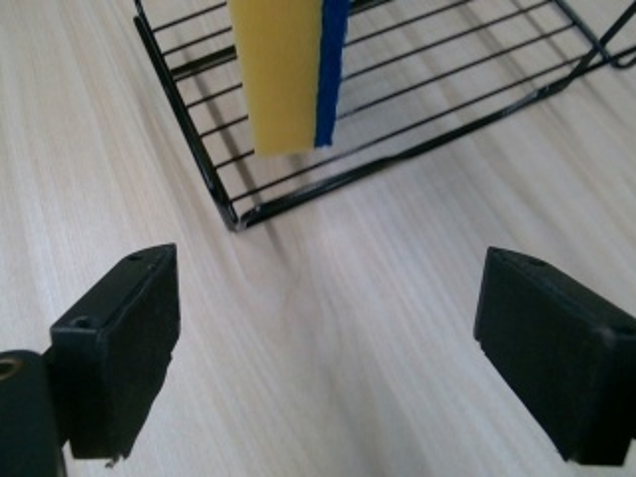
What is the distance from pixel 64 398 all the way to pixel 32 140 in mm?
216

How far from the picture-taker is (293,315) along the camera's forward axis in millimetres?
196

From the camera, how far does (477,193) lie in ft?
0.727

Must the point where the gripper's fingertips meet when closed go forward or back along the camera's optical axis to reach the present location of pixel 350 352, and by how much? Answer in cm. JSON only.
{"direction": "forward", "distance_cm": 7.9}

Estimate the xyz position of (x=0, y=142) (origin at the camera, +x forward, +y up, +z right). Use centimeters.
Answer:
(22.4, 5.3, -17.5)

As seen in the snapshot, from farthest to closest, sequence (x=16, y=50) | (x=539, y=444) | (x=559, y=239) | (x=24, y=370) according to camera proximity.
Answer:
(x=16, y=50), (x=559, y=239), (x=539, y=444), (x=24, y=370)

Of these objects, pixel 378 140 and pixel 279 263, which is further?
pixel 378 140

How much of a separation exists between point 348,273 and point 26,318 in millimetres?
152

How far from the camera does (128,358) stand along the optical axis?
6.9 cm

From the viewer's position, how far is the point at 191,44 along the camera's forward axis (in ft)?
0.823

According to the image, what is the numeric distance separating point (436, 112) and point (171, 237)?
0.155m

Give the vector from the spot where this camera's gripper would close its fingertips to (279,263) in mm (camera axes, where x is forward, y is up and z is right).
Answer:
(92, -5, -19)

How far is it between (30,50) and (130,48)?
6.2 centimetres

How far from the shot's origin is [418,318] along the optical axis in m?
0.198

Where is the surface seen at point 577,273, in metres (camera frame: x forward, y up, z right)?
(0.209, -0.016, 0.120)

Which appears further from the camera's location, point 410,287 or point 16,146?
point 16,146

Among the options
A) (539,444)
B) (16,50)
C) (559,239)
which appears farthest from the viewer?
(16,50)

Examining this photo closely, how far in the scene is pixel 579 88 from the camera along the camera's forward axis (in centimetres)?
24.6

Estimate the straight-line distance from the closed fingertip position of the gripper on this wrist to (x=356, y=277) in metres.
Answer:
0.094

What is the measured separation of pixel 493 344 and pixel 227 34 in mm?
233

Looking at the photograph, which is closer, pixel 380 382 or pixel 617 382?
pixel 617 382

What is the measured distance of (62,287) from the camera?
0.647 feet

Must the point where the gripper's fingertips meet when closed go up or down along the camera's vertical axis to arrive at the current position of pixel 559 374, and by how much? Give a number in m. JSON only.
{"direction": "down", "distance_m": 0.017}

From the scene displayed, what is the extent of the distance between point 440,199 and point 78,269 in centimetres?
18.1

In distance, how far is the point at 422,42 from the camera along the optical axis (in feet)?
0.834

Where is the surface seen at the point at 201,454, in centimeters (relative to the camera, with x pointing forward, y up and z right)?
(17.4, -8.9, -4.8)

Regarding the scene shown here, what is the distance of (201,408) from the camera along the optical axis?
18.1 centimetres
